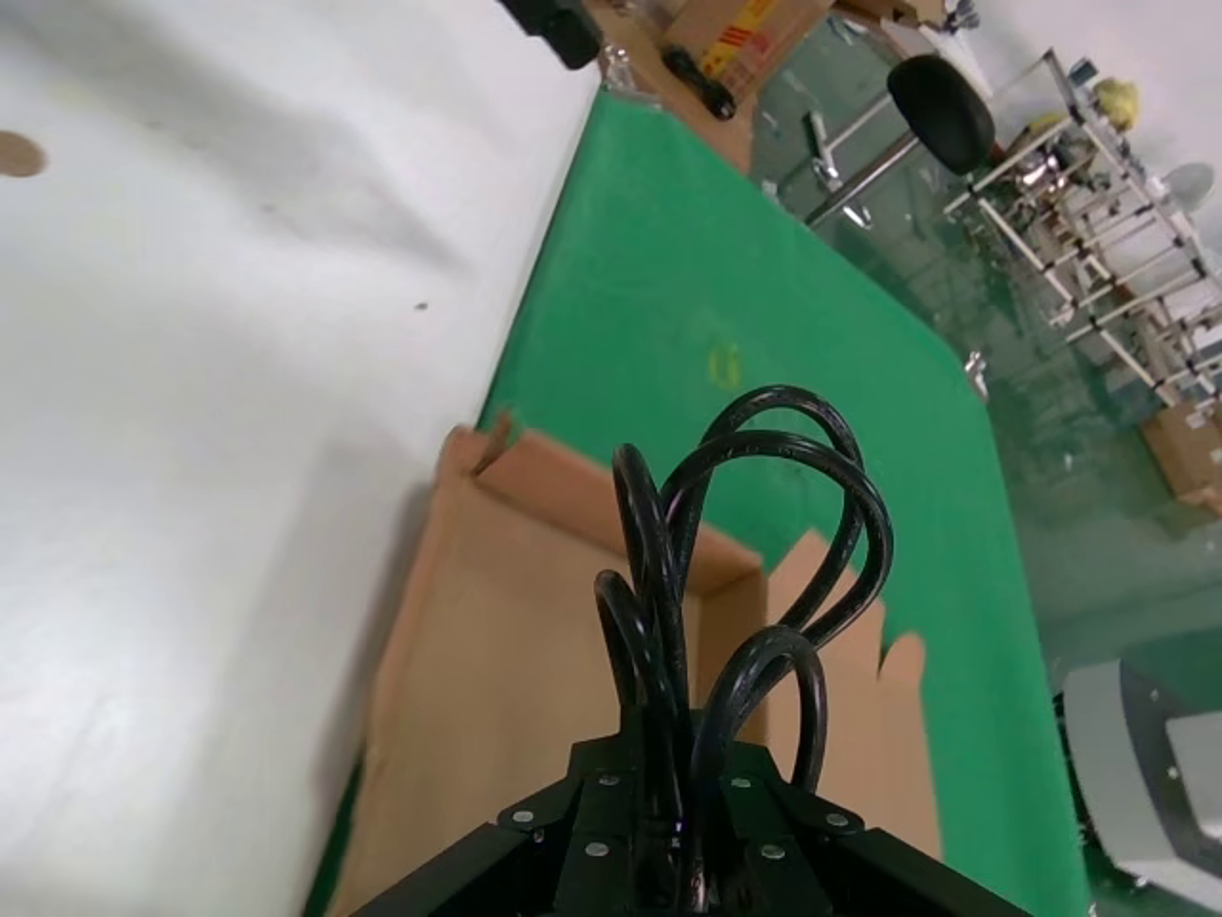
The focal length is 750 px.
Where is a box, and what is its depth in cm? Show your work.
Position in the image: (1180, 434)
Edge pixels: (1181, 405), (1181, 501)
Size in the image = 501 - 405 = 96 px
Physical size ~ 58.0 cm
Depth = focal length * physical size / size in the image = 750 * 58.0 / 96 = 453.1 cm
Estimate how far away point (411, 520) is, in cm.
38.6
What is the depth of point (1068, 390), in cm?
402.9
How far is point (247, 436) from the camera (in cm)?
35.4
